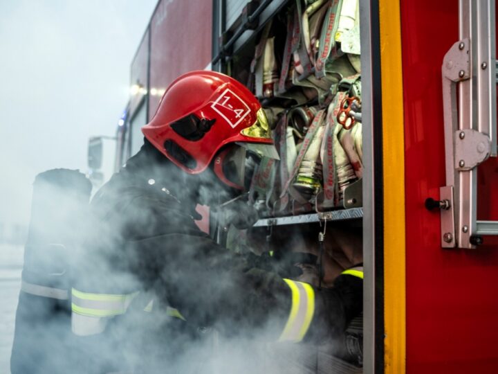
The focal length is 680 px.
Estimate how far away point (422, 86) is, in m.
1.22
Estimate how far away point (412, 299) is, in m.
1.18
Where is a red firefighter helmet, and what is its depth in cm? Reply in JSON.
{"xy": [207, 120], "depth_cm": 158.4}
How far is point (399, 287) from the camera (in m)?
1.17
